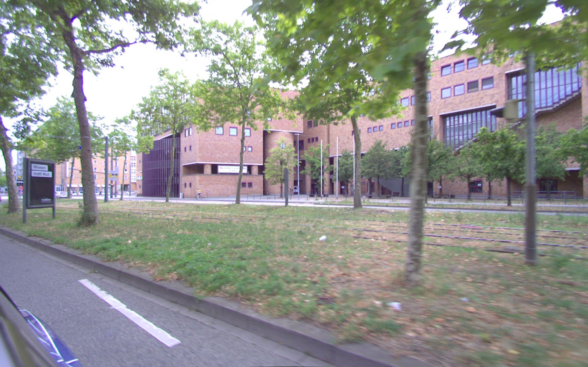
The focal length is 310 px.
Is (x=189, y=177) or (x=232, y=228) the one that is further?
(x=189, y=177)

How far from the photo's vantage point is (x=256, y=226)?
36.0ft

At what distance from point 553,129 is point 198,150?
48600 mm

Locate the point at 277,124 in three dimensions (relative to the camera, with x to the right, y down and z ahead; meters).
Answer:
(-2.46, -10.94, 59.63)

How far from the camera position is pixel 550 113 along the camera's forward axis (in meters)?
39.0

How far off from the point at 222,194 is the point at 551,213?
46127mm

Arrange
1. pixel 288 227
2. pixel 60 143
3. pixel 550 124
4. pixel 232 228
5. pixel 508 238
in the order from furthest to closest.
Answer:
pixel 60 143 → pixel 550 124 → pixel 288 227 → pixel 232 228 → pixel 508 238

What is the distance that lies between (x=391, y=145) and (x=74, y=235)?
1977 inches

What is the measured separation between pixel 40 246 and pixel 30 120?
13772mm

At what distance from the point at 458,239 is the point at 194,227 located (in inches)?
296

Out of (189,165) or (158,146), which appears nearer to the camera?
(189,165)

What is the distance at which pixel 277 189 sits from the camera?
196 feet

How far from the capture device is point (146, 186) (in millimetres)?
65948

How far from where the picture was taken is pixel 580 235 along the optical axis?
8.02 metres

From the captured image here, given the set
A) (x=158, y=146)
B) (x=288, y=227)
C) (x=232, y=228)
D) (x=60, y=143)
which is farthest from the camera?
(x=158, y=146)

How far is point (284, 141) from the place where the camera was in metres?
60.0

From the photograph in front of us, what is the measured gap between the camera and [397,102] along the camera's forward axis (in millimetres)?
4369

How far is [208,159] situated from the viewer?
178 ft

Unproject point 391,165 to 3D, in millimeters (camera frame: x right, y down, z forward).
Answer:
(14830, -2429, 44312)

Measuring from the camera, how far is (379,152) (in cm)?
3891

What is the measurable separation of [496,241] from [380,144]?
35.0 metres

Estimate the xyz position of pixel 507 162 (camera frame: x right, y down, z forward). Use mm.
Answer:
(15259, -1371, 21350)

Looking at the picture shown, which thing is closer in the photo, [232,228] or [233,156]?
[232,228]
